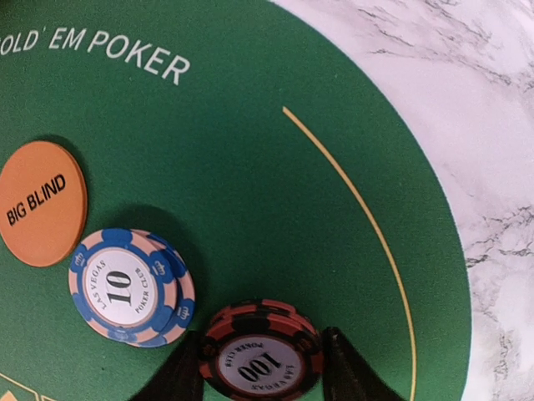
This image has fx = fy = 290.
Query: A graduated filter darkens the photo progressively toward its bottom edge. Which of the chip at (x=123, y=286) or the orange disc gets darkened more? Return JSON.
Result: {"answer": "the chip"}
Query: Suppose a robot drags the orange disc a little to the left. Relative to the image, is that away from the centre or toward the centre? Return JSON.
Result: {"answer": "away from the centre"}
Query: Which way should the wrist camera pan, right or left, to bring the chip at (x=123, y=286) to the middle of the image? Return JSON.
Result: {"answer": "left"}
